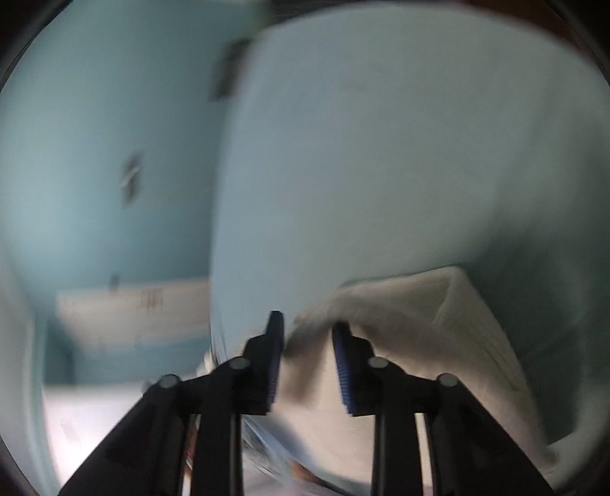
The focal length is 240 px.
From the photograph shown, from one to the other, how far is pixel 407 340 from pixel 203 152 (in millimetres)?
1417

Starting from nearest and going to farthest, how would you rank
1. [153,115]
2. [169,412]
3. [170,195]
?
[169,412] → [153,115] → [170,195]

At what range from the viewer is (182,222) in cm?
140.5

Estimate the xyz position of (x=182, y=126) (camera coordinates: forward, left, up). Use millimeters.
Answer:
(1018, 689, 734)

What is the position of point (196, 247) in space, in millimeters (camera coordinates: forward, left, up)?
(1585, 803, 83)

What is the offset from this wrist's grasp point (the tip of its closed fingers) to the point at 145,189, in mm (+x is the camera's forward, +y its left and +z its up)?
(1013, 989, 463)

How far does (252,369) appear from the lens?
0.077 m

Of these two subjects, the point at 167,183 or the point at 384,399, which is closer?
the point at 384,399

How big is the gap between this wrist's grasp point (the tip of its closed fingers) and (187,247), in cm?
166.8

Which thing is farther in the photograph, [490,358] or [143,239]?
[143,239]

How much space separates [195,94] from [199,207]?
2.406ft

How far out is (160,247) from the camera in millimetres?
1446

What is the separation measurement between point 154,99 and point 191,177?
558mm

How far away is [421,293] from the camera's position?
119 mm

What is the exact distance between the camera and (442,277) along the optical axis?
113 millimetres

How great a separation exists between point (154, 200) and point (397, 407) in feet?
5.179

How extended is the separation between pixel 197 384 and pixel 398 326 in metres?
0.100

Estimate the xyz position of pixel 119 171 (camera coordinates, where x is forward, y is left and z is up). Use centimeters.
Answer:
(98.7, 111.7, 51.7)

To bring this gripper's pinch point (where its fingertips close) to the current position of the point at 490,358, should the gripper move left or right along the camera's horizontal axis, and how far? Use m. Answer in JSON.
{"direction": "right", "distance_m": 0.092}

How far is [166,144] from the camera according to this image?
1036 mm

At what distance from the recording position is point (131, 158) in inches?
38.63

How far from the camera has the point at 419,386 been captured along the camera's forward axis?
0.063 m

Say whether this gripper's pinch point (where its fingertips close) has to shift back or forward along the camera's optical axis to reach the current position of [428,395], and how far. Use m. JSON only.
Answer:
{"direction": "back", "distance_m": 0.070}

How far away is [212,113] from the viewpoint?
104.3 cm

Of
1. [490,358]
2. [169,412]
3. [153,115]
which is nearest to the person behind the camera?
[169,412]

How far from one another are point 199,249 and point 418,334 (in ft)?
5.686
